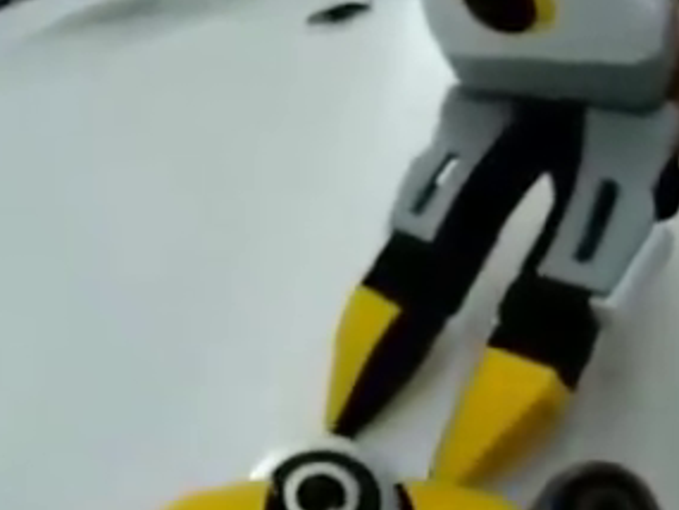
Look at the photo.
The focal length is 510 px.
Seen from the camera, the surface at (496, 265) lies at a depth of 22.1 cm.
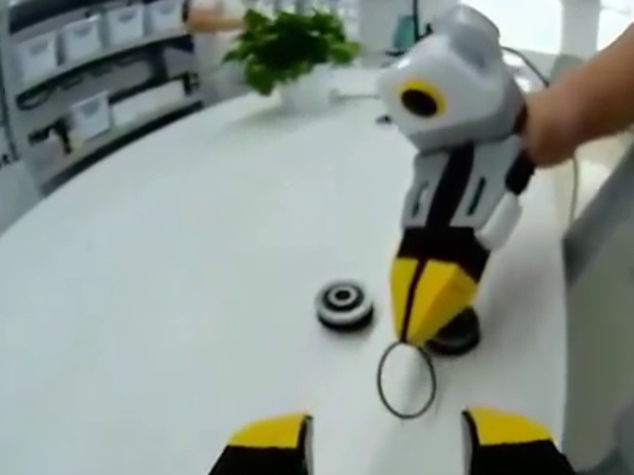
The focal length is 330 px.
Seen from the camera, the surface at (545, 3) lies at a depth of 277.9 cm.
